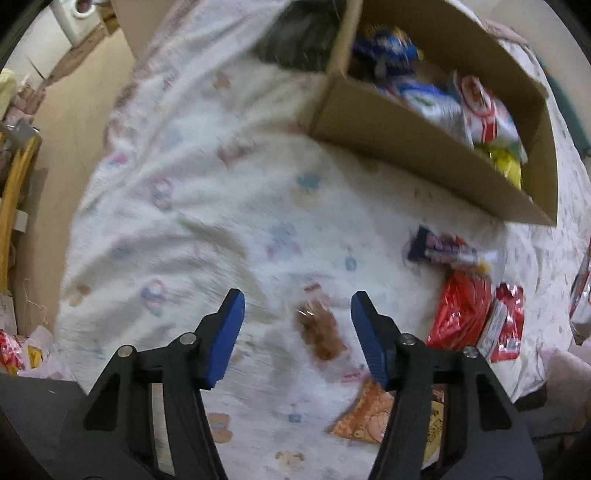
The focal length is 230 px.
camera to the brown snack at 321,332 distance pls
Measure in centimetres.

Roughly 14.4 centimetres.

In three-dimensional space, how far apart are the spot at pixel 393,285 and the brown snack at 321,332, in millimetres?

Roughly 66 millimetres.

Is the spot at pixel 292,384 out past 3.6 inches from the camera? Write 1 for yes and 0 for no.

1

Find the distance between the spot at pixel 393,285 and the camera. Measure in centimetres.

Roughly 16.2 centimetres.

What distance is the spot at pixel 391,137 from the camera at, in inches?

Roughly 5.3 inches.

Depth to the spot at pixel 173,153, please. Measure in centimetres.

Roughly 15.3 centimetres.

